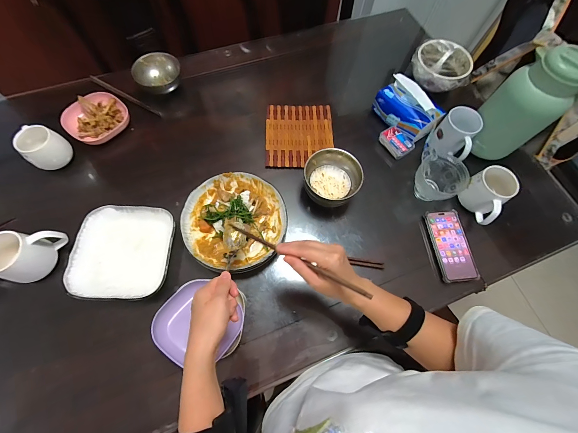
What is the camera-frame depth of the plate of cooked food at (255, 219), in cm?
58.4
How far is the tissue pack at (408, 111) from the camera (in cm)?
69.4
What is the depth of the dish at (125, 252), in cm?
56.7
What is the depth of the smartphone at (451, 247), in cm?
60.7
